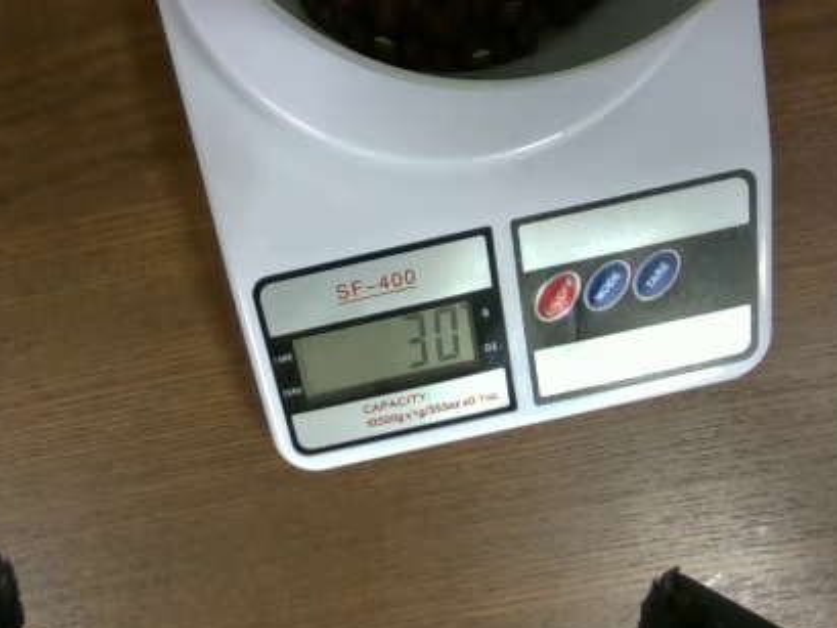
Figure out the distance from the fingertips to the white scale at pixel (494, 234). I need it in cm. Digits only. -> 12.1
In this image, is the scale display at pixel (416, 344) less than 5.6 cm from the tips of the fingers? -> No.
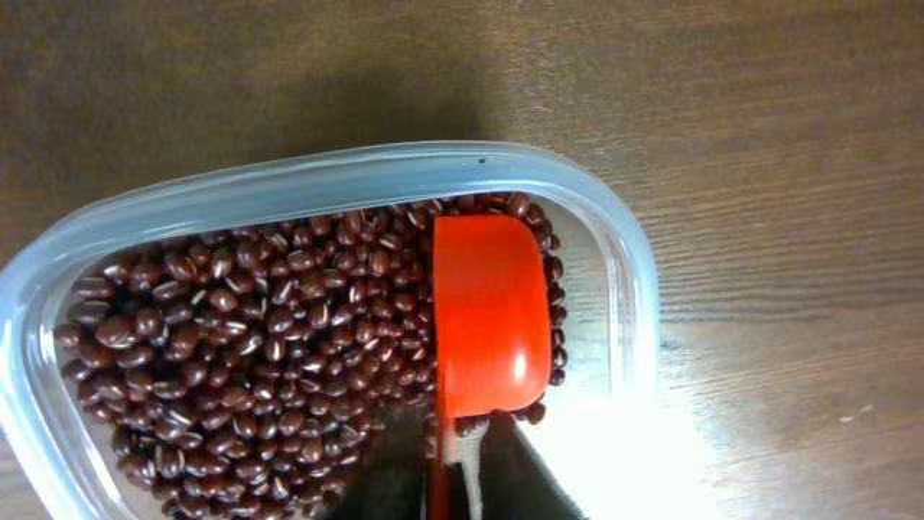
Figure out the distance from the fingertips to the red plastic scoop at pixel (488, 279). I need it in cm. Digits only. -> 4.5
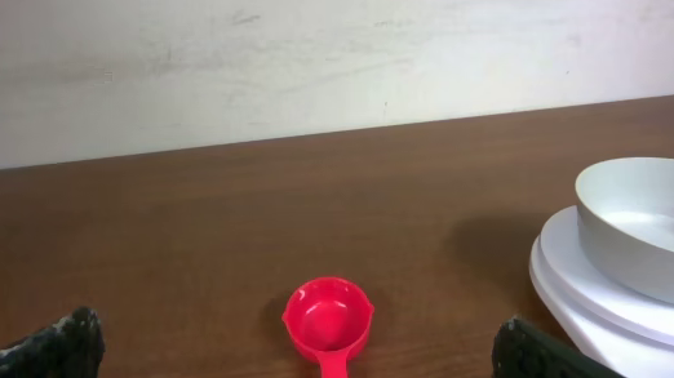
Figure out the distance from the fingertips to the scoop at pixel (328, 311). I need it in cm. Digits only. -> 21.7
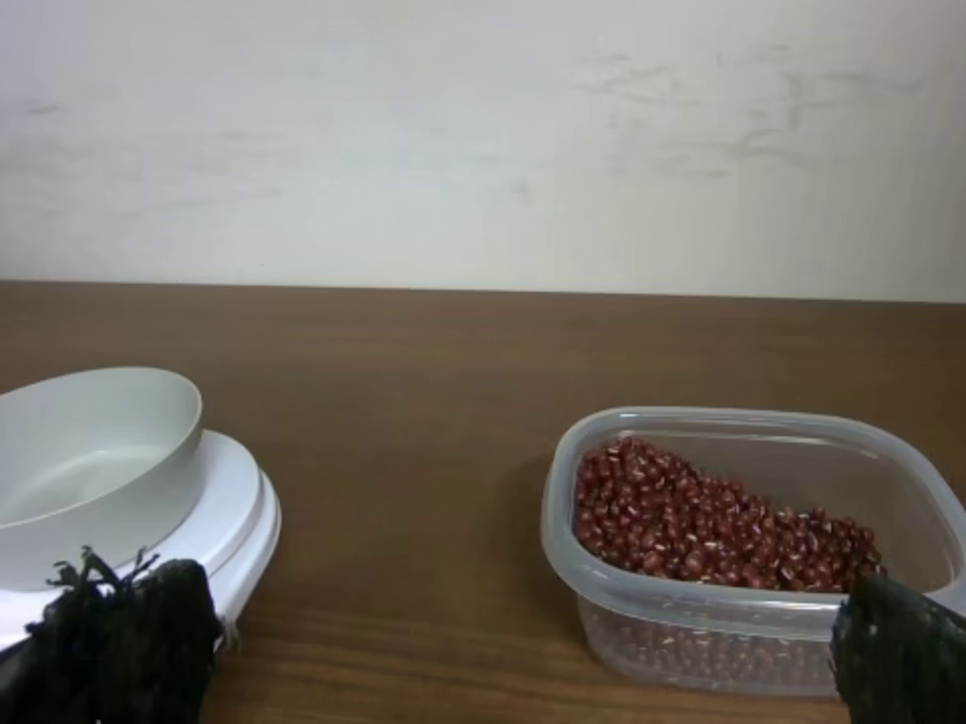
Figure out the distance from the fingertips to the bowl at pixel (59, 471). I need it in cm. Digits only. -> 33.9
